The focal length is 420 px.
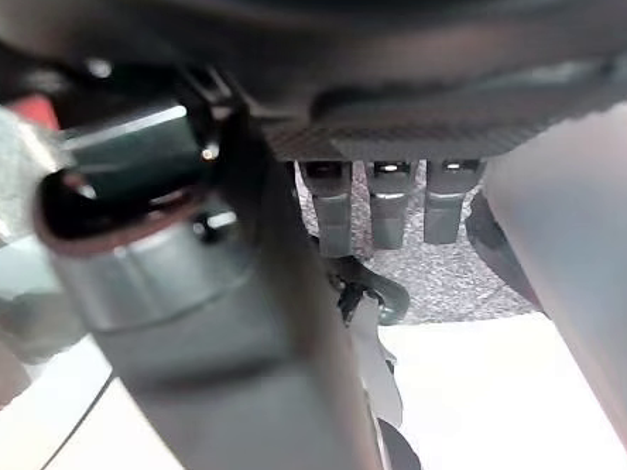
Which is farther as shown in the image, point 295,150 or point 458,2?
point 295,150

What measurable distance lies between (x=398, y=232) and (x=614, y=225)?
0.070 metres

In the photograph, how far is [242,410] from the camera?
0.067m

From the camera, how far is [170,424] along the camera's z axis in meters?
0.068

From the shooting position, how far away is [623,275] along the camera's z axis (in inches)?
3.94

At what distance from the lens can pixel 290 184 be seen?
0.077 m

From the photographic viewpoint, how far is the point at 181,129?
0.191ft

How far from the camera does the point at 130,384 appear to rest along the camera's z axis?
6.4 cm

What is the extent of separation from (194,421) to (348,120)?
0.054m

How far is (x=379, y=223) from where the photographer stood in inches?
6.28

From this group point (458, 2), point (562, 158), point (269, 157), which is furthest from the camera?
point (562, 158)

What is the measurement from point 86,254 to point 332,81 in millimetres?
39

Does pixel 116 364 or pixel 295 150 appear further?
pixel 295 150

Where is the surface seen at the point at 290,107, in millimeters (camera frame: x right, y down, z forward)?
(-3, -19, 66)

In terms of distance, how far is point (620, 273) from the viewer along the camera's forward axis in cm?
10.1

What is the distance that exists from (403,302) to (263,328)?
24.38 inches

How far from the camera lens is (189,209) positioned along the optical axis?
0.189ft

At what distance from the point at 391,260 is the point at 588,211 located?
512 millimetres

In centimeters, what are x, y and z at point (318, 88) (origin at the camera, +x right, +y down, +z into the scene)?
(0.1, -2.0, 6.2)

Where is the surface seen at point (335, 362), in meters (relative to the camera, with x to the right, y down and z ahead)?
(0.004, 0.025, 0.080)

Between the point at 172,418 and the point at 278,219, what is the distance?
0.036m

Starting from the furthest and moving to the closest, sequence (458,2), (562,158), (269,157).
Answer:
(562,158) → (269,157) → (458,2)

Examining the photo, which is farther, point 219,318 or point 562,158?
point 562,158
